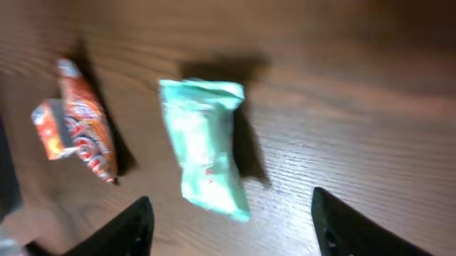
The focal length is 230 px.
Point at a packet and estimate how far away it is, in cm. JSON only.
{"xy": [200, 102], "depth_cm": 16.9}
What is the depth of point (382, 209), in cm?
16.1
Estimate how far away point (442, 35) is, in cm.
12.6
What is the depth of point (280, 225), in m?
0.204
